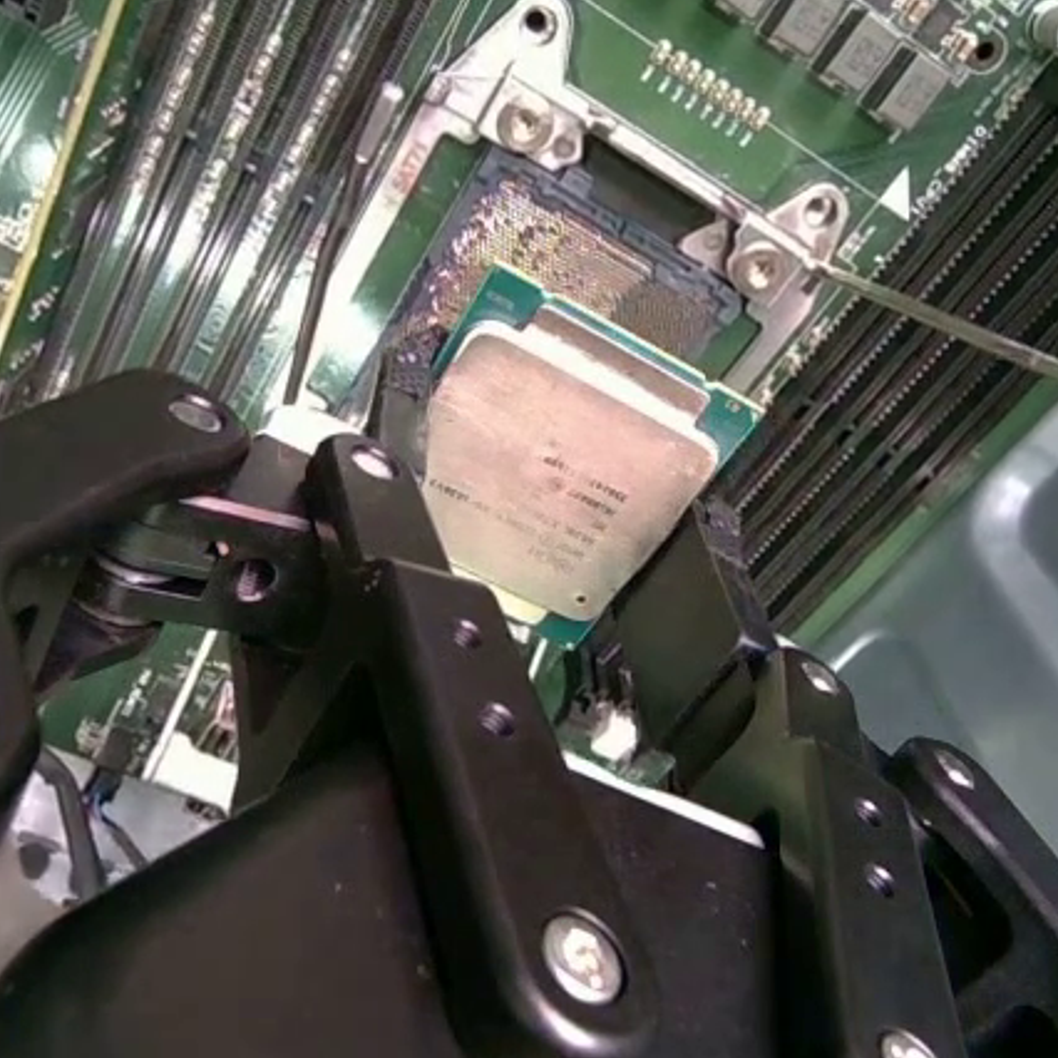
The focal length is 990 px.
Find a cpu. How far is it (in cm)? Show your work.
Pixel: (562, 450)
Endpoints: (432, 385), (673, 524)
Span in pixels = sqrt((673 - 432)^2 + (524 - 385)^2) = 278 px
True span ≈ 4.4 cm
Depth = focal length * true span / span in pixels = 990 * 4.4 / 278 = 15.7 cm
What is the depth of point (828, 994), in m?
0.072
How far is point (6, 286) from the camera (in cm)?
17.1
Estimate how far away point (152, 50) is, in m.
0.143
